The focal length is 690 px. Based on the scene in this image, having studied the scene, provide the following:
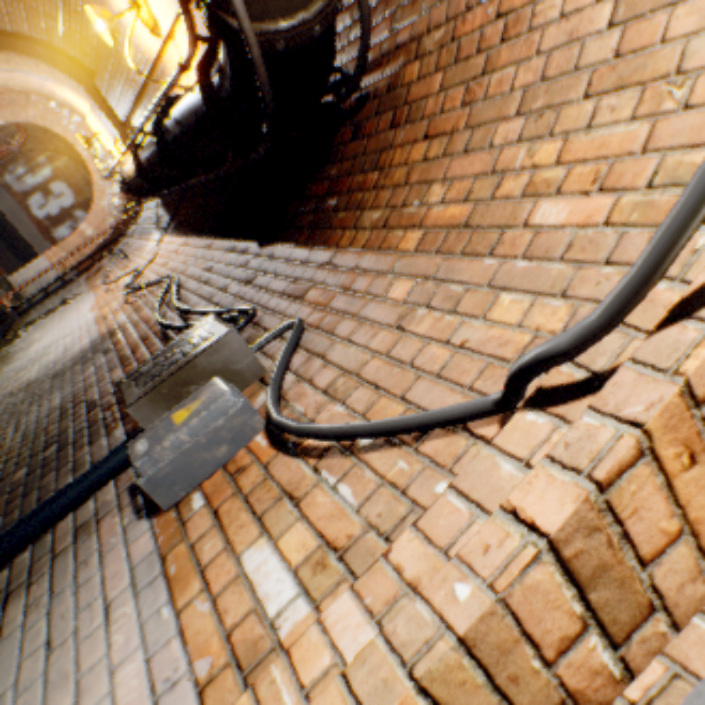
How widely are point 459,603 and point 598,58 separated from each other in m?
1.52

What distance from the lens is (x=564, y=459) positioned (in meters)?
0.92

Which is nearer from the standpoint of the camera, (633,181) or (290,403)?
(633,181)

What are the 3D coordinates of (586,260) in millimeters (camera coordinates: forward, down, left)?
(1498, -200, -524)

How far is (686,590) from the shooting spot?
3.11 ft

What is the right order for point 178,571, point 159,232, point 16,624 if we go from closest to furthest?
point 178,571, point 16,624, point 159,232

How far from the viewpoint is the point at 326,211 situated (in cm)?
339

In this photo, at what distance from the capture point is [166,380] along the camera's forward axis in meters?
2.47

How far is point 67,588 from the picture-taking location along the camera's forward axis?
2130 mm

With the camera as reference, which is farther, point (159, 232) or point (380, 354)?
point (159, 232)

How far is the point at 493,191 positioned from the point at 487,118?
1.19ft

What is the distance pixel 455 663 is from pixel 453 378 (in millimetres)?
878

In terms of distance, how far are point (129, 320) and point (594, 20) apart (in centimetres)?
468

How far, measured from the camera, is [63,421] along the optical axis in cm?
416

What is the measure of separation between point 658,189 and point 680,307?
0.54 meters

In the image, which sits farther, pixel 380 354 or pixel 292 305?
pixel 292 305

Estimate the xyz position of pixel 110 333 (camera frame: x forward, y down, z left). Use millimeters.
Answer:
(5894, -128, 1960)

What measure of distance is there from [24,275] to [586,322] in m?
21.0

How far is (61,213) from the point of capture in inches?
1330

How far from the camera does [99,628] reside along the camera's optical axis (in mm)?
1791

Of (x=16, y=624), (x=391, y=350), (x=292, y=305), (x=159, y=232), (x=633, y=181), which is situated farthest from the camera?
(x=159, y=232)

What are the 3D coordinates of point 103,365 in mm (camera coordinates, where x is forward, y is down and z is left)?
(4872, 113, 1669)

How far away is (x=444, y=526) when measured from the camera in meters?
1.09
